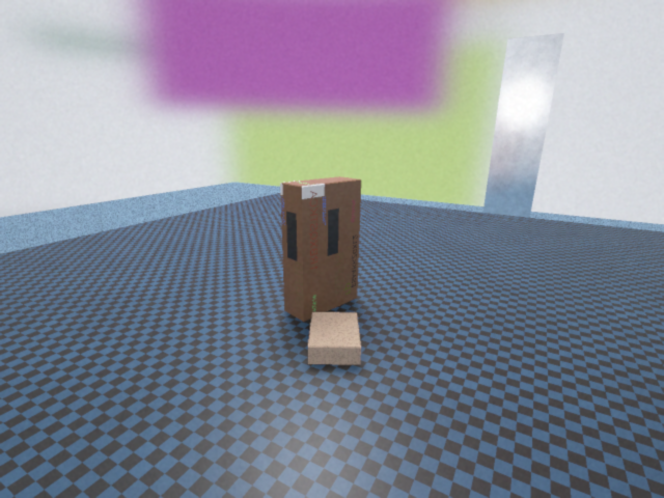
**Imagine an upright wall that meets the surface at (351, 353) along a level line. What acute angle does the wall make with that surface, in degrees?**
Approx. 1 degree

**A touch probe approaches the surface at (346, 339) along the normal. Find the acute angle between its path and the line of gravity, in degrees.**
Approx. 0 degrees

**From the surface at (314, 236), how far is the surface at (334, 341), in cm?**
Approx. 9.3 cm

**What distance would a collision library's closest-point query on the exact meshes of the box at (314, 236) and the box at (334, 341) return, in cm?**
Approx. 1.3 cm

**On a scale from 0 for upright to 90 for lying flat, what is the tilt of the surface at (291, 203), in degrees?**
Approx. 0 degrees

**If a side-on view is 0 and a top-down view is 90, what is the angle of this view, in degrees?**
Approx. 18 degrees

